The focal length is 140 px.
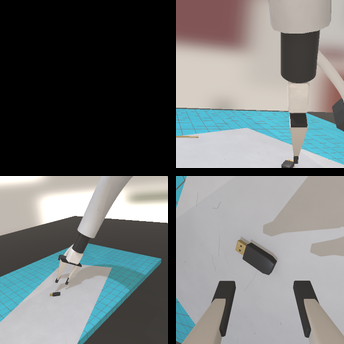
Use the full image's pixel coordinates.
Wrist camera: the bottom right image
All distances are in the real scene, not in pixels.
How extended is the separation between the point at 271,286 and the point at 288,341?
0.238 feet

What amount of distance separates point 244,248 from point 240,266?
0.029m

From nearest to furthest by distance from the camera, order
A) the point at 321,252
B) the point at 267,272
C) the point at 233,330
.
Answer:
1. the point at 321,252
2. the point at 267,272
3. the point at 233,330

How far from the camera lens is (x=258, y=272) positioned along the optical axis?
15.3cm

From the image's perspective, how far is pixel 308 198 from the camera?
0.330ft

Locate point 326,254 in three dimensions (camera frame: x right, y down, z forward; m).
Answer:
(0.049, -0.004, 0.109)

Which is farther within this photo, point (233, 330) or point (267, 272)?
point (233, 330)

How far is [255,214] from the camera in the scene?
12.8 cm

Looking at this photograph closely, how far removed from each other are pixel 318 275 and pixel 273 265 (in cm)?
3.8

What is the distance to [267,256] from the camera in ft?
0.428

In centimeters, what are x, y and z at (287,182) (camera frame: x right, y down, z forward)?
(2.0, -5.5, 10.4)

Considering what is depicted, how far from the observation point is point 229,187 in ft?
0.432

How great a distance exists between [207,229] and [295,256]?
0.357ft

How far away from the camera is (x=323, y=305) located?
0.126 metres

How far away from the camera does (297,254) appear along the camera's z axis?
0.121 meters

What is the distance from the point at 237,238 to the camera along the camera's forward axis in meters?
0.150

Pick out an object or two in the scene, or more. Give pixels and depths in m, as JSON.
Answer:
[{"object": "USB stick", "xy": [256, 256], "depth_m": 0.135}]

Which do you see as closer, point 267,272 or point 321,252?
point 321,252
